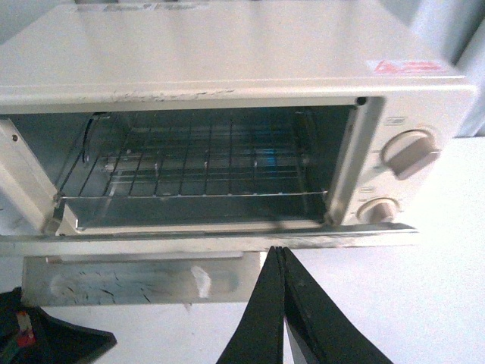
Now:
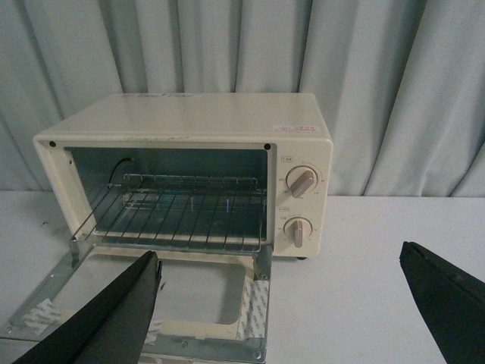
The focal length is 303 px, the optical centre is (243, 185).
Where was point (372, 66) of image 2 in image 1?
out of view
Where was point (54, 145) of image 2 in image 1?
out of view
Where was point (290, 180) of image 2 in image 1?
[390, 153]
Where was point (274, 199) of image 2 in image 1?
[355, 177]
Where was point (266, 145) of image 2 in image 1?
[360, 99]
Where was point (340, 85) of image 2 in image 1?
out of view
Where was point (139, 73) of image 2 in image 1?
out of view
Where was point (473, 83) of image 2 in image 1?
out of view
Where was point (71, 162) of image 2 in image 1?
[16, 138]
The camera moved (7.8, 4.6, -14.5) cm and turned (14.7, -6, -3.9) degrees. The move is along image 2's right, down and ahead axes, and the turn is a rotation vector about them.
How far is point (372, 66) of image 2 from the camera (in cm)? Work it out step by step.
Match in image 1: out of view, so can't triangulate
Estimated depth: about 47.3 cm
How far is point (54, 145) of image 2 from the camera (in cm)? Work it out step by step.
Match in image 1: out of view, so can't triangulate
Estimated depth: about 37.3 cm
